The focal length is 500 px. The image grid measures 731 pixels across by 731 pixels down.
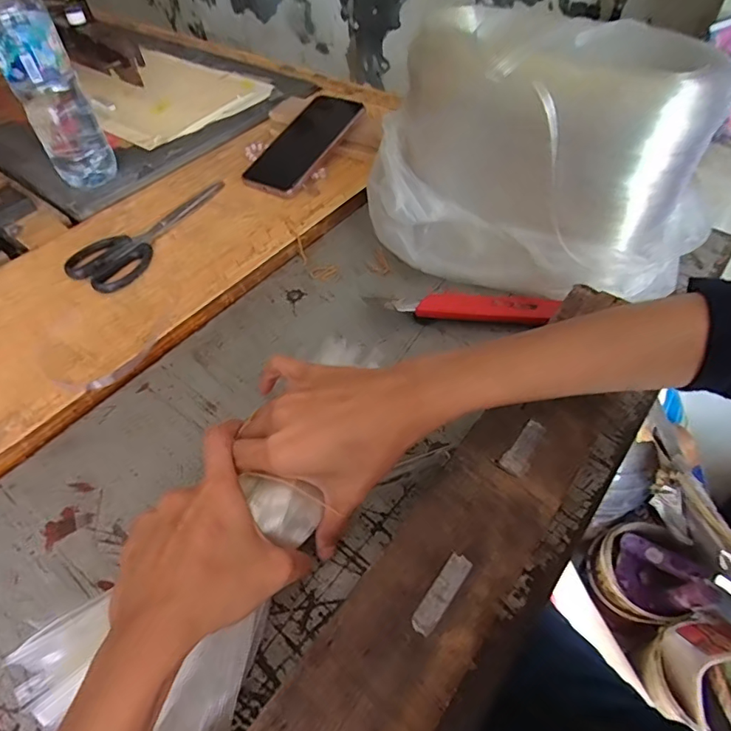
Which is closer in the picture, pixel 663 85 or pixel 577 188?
pixel 663 85

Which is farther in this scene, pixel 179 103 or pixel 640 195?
pixel 179 103

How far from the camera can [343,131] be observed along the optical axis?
0.598 m

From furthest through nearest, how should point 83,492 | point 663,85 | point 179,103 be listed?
1. point 179,103
2. point 83,492
3. point 663,85

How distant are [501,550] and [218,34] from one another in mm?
1788

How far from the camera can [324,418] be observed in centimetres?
27.2

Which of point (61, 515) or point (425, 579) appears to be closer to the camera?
point (425, 579)

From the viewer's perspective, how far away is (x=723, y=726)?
2.378 ft

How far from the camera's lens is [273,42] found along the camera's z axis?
143.7 centimetres

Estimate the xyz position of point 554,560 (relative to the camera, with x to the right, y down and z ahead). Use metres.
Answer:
(0.119, 0.123, 0.314)

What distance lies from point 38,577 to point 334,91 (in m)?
0.698

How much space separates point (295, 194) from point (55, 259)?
0.257 metres

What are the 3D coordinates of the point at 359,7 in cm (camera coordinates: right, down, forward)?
(-1.3, -86.0, 118.2)

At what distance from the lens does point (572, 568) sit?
39.42 inches

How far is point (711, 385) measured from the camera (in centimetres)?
27.2

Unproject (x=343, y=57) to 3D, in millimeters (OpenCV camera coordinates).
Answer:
(-58, -818, 1310)

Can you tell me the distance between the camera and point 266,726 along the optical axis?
22.7cm

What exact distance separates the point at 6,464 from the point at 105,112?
1.855ft

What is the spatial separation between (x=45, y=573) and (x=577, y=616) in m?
0.935

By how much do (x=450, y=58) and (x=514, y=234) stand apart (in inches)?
5.47

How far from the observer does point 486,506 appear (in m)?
0.286

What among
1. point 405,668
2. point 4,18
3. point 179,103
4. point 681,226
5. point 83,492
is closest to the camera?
point 405,668

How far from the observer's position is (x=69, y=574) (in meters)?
0.322
